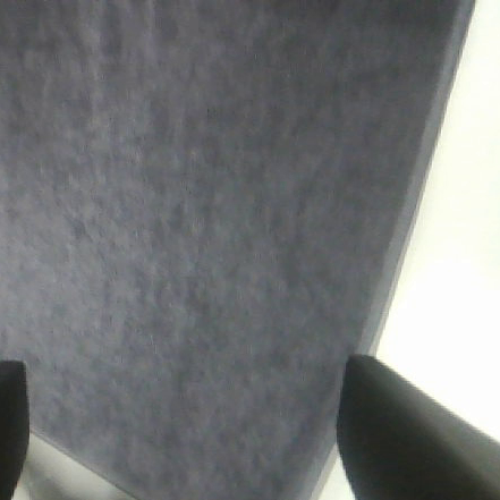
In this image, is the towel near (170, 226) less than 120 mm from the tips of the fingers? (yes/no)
No

